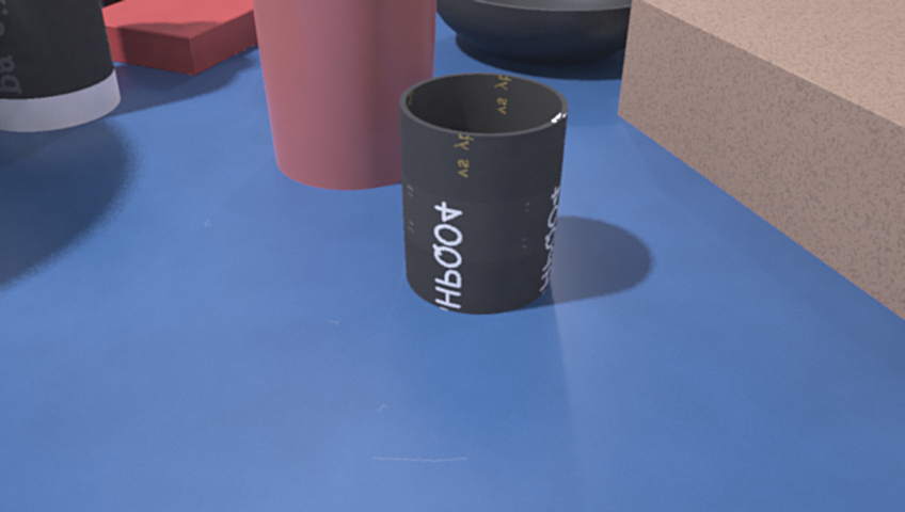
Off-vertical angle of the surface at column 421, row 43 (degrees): 2
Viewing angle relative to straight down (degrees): 58
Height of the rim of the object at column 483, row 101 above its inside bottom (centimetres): 5.8
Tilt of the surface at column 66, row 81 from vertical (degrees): 0
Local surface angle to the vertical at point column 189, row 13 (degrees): 90
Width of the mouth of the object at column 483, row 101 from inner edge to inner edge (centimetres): 4.6
